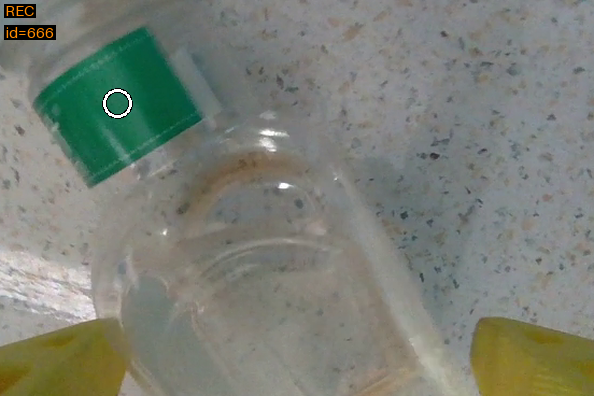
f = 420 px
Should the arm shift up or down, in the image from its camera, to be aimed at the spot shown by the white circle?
up

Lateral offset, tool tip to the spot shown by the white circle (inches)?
left by 1.2

